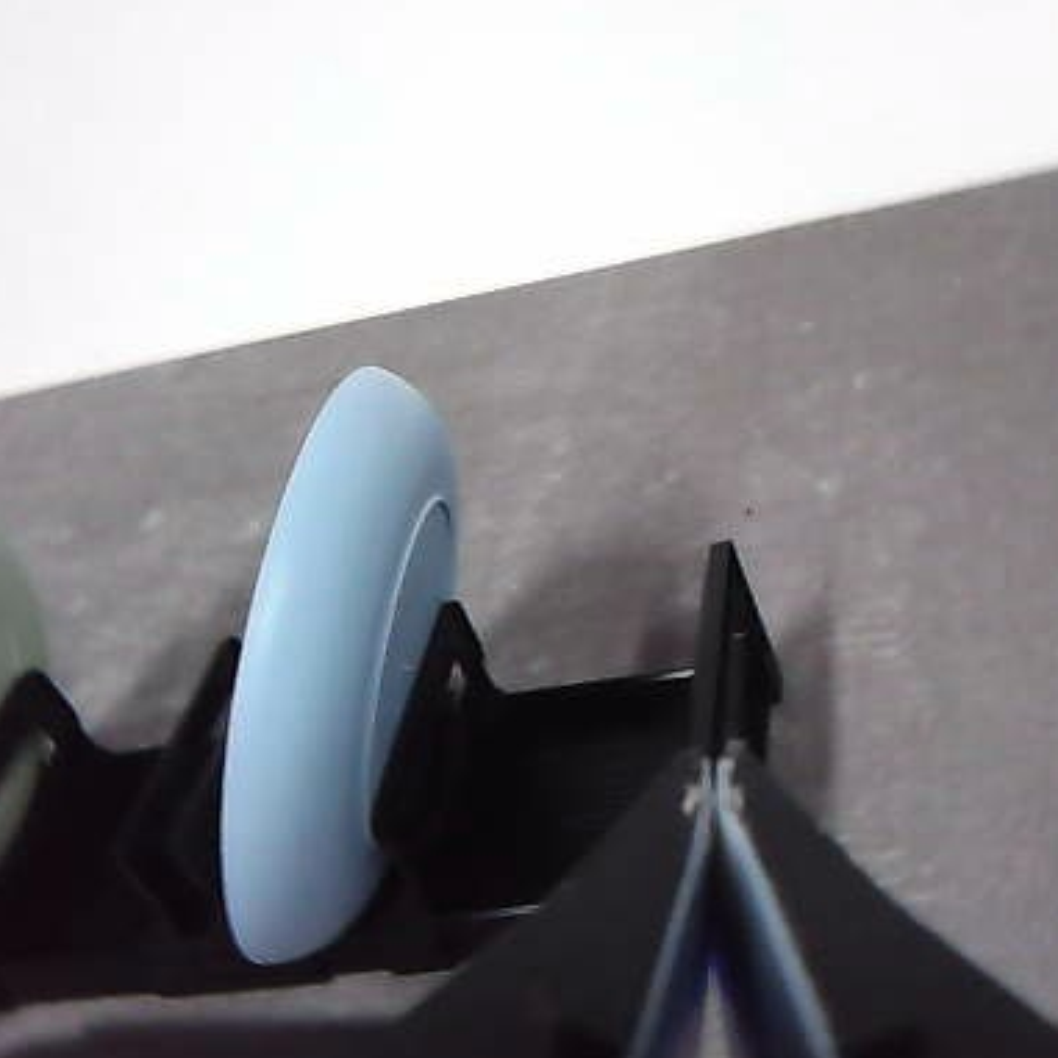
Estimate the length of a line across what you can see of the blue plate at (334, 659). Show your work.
Physical size ≈ 18.1 cm
Edges: (257, 963), (407, 385)
Size in the image = √((407 − 257)² + (963 − 385)²) = 597 px
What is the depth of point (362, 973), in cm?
45.4
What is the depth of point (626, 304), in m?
0.782
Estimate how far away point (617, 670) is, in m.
0.536
